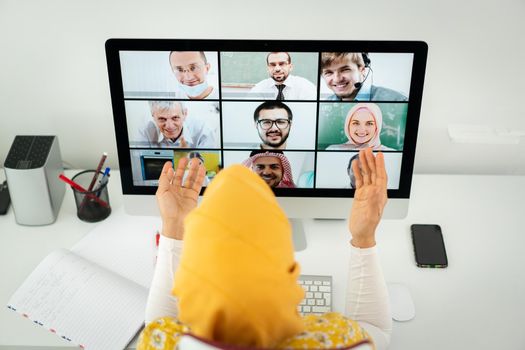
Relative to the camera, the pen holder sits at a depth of 1.80 m.
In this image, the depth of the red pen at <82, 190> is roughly 1.78 m.
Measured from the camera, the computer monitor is 1.59 m away.
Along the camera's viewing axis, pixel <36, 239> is 1.77 m out.
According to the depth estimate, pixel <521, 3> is 1.76 m from the camera.
